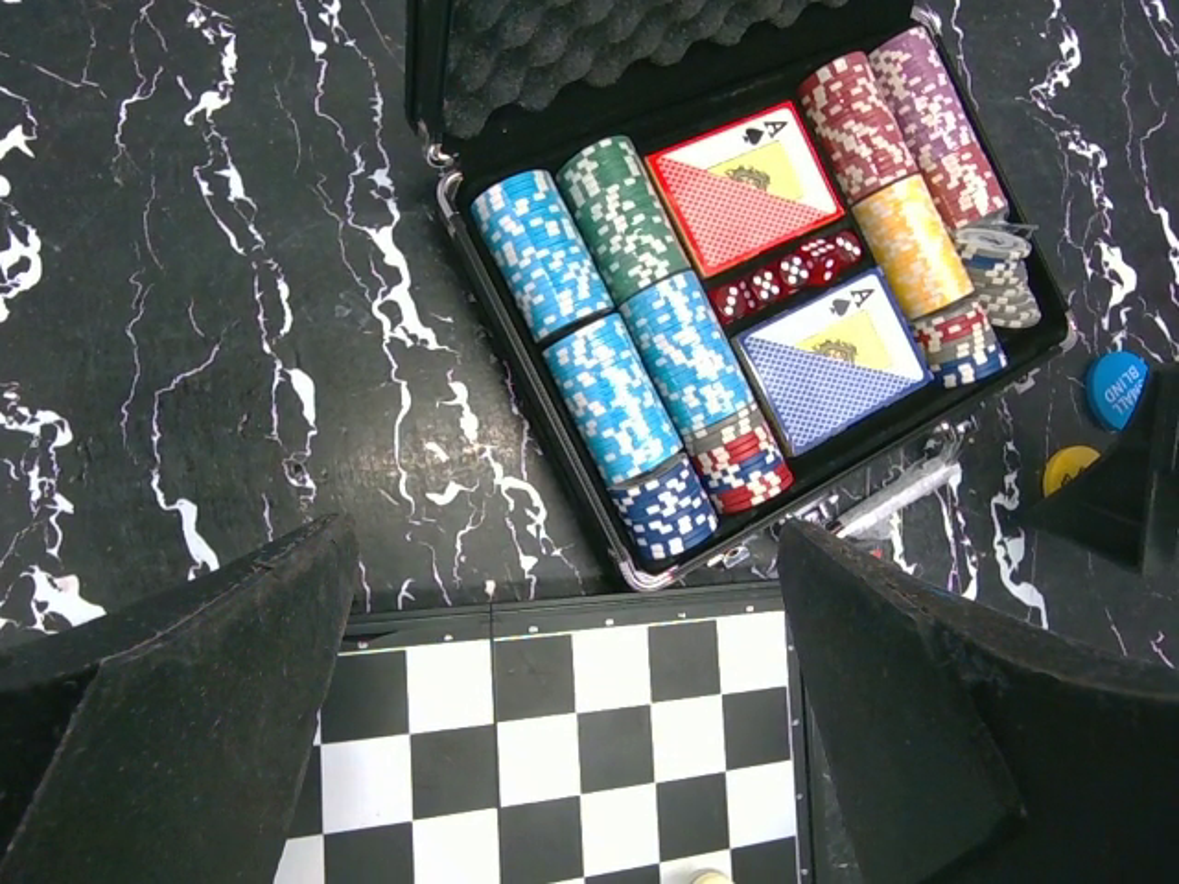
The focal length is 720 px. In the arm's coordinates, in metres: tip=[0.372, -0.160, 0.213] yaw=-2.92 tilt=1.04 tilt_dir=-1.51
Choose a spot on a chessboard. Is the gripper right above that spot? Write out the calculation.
Chessboard: pixel (603, 737)
Spot straight below the gripper: (457, 544)
Gap right in the picture ≈ 0.066 m
Gap up in the picture ≈ -0.086 m
Picture right, in the arm's axes = (cos(yaw), sin(yaw)) = (cos(-2.92), sin(-2.92)) = (-0.976, -0.220)
Picture up, in the arm's axes = (-sin(yaw), cos(yaw)) = (0.220, -0.976)
Move = gap right * picture right + gap up * picture up = 0.066 * (-0.976, -0.220) + (-0.086) * (0.220, -0.976) = (-0.083, 0.069) m
New position = tip + move = (0.372, -0.160) + (-0.083, 0.069) = (0.289, -0.091) m
Length of the move = sqrt((-0.083)^2 + 0.069^2) = 0.108 m
Lined up (within 0.02 m)? 0.108 >= 0.02, so no
